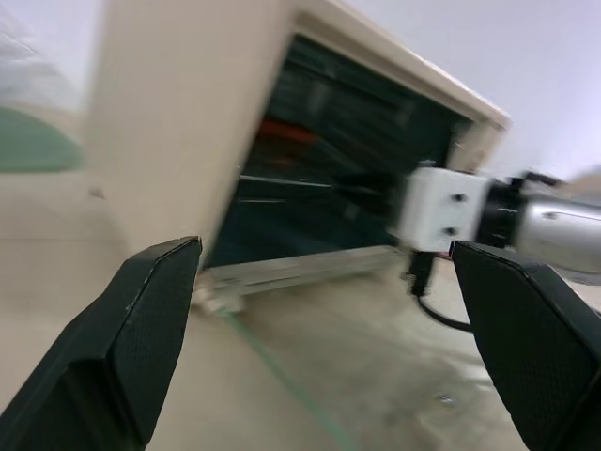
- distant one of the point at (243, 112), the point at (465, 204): point at (465, 204)
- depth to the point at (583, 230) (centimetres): 23.2
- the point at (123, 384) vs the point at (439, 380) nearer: point at (123, 384)
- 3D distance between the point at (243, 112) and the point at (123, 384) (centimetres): 15.9
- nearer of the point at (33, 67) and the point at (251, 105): point at (251, 105)
